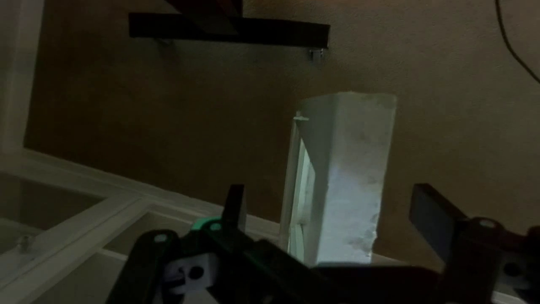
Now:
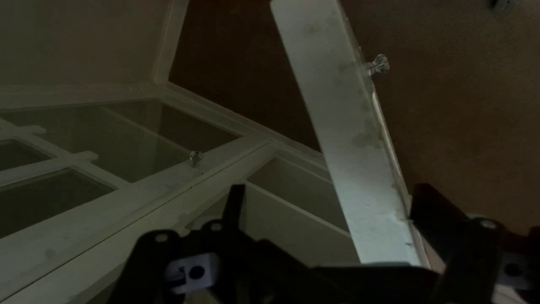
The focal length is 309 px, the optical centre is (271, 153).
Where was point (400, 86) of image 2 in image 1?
[255, 129]
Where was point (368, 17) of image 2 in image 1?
[217, 72]
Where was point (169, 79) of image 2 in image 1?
[25, 146]
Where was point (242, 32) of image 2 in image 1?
[100, 92]
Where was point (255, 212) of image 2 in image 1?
[113, 281]
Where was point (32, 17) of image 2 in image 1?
out of view
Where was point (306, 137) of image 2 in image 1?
[182, 184]
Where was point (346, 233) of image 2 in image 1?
hidden
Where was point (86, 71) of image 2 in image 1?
out of view
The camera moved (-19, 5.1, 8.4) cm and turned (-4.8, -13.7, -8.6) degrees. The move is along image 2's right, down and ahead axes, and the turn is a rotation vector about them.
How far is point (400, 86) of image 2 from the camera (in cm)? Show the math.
In image 1: (255, 129)
Lens distortion: small
Without the rotation = (255, 129) rotated by (4.8, 13.7, 8.6) degrees = (335, 105)
Disparity in x = 335 - 400 = -65 px
Pixels from centre = 335 - 271 = 64 px
Depth = (focal length * move right - pixels from centre * move ahead) / disparity = (309 * (-19) - 64 * 8.4) / (-65) = (-5871 - 537.6) / (-65) = -6408.6 / (-65) = 98.6 cm
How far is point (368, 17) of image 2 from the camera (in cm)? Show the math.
In image 1: (217, 72)
Lens distortion: small
Without the rotation = (217, 72) rotated by (4.8, 13.7, 8.6) degrees = (306, 43)
Disparity in x = 306 - 368 = -62 px
Pixels from centre = 306 - 271 = 35 px
Depth = (focal length * move right - pixels from centre * move ahead) / disparity = (309 * (-19) - 35 * 8.4) / (-62) = (-5871 - 294) / (-62) = -6165 / (-62) = 99.4 cm
